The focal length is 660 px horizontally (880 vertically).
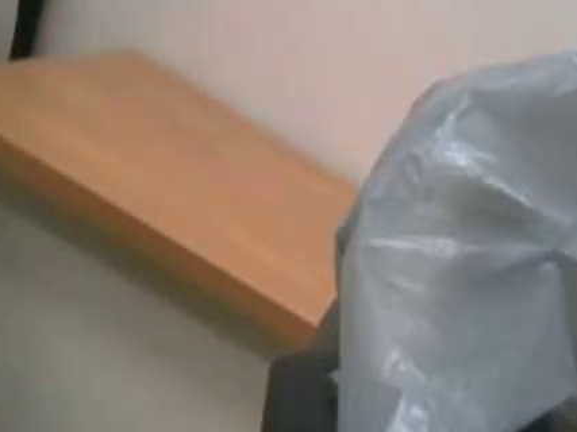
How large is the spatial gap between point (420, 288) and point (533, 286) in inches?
1.00

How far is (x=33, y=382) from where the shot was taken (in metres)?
0.383

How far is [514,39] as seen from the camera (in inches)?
25.32

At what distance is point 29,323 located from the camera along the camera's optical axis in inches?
14.85

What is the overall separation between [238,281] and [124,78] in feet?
0.876

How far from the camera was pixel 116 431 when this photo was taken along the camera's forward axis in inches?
15.09

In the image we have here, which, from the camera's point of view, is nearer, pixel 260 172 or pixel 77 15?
pixel 260 172

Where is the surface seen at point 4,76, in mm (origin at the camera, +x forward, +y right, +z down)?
(426, -173, -63)

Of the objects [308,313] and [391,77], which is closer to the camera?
[308,313]

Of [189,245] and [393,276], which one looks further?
[189,245]

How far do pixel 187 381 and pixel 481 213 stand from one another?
0.275 meters

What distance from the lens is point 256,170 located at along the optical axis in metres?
0.535

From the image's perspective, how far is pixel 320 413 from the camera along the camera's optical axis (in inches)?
4.70

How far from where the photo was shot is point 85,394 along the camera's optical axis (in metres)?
0.381

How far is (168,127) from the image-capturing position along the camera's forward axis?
1.673 feet

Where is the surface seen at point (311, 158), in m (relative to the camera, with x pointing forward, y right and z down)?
(0.679, 0.025, -0.042)

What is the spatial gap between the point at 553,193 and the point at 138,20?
596 mm

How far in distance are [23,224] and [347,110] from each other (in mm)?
373

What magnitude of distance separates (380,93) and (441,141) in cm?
54.5

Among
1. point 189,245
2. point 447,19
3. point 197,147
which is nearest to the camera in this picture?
point 189,245

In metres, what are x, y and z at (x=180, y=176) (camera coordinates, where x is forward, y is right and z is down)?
(0.429, -0.067, -0.018)

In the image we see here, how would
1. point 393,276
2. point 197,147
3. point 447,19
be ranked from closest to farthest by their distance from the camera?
point 393,276 → point 197,147 → point 447,19

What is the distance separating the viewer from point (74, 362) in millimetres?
378
